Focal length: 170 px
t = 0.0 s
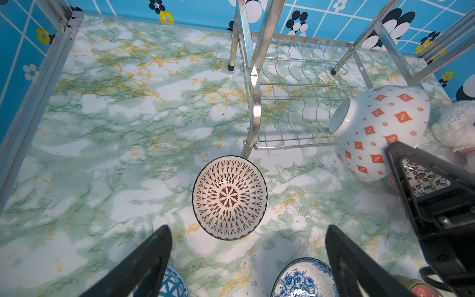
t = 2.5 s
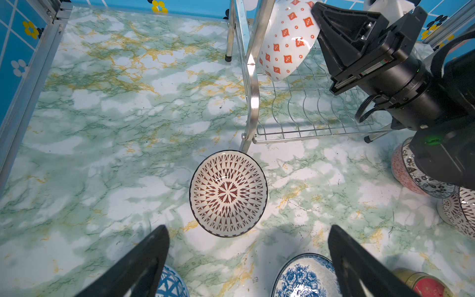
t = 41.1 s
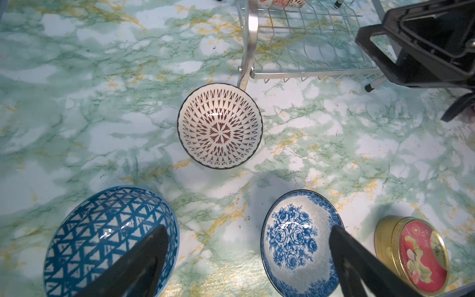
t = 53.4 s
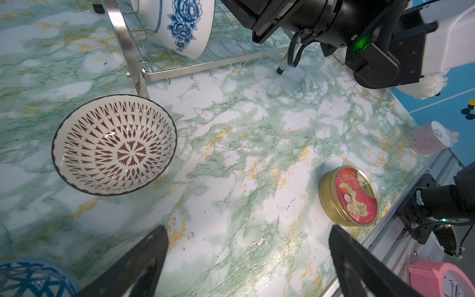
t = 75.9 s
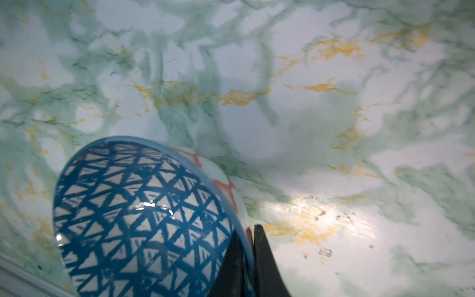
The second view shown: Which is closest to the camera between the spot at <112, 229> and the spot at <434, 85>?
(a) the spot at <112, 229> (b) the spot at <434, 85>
(b) the spot at <434, 85>
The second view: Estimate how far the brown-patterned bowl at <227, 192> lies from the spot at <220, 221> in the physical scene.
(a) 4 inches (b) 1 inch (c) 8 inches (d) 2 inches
(d) 2 inches
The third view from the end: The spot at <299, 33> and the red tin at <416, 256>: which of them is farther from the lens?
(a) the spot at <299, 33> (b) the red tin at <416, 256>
(a) the spot at <299, 33>
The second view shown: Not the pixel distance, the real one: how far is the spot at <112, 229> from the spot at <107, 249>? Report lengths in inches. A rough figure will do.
1 inch
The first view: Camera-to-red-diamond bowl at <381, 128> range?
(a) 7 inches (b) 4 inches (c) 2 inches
(a) 7 inches
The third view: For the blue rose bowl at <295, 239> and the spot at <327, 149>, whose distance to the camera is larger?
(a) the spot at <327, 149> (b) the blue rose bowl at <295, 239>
(a) the spot at <327, 149>
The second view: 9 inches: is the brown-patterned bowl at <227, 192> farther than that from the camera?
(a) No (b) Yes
(b) Yes
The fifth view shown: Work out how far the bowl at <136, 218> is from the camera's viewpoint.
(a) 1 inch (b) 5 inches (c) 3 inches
(b) 5 inches
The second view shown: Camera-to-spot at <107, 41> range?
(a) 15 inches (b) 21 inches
(a) 15 inches
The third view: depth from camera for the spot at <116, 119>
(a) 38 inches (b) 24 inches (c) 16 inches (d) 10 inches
(d) 10 inches
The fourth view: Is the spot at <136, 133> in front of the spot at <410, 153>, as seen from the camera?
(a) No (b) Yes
(b) Yes
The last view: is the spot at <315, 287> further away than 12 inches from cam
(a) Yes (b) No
(b) No
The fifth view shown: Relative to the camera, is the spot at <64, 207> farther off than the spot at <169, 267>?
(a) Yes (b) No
(b) No
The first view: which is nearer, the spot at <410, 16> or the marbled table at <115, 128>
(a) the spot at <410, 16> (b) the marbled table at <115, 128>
(b) the marbled table at <115, 128>
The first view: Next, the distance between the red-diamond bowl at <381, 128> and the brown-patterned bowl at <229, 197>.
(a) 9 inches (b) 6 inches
(a) 9 inches
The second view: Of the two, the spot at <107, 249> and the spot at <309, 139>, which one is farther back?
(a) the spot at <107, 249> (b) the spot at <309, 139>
(b) the spot at <309, 139>
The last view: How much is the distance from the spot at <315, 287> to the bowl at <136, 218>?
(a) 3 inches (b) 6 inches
(b) 6 inches
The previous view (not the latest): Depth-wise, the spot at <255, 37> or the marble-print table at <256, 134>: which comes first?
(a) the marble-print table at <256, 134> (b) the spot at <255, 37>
(b) the spot at <255, 37>
